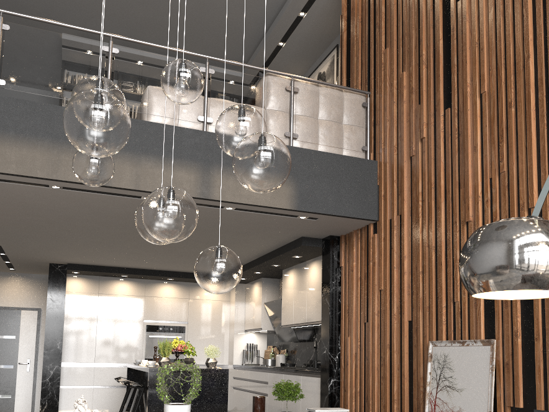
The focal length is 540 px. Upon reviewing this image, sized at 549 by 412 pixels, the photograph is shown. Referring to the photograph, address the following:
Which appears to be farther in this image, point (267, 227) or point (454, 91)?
point (267, 227)

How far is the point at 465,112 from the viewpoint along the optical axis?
433 cm

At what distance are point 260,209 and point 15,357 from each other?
20.7ft

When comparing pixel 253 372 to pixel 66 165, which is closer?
pixel 66 165

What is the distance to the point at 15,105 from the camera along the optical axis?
4.41 metres

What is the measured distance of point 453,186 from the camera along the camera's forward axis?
4.36 meters

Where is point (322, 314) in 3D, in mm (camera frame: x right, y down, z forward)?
(536, 1193, 5940)

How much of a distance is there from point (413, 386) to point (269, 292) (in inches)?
170

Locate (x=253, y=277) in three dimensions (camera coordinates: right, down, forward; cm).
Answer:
(-34, 113, 859)

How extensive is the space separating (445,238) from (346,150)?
1.57 m

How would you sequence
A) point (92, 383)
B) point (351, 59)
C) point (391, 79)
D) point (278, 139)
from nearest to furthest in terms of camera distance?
point (278, 139), point (391, 79), point (351, 59), point (92, 383)

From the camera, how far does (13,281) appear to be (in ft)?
30.6

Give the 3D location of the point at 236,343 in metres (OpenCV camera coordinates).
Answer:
(-0.64, 2.32, 9.03)

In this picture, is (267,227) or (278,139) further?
(267,227)

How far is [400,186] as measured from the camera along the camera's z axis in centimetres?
508

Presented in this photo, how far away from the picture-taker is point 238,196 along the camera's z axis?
489 centimetres

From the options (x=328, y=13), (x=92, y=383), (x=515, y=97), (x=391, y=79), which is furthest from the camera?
(x=92, y=383)

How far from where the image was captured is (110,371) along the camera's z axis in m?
8.48

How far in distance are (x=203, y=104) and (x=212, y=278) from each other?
2.86 meters

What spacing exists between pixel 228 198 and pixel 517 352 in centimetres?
264

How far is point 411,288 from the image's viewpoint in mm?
4695

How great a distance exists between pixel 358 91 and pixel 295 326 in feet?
10.4

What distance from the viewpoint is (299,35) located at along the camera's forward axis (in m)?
8.06
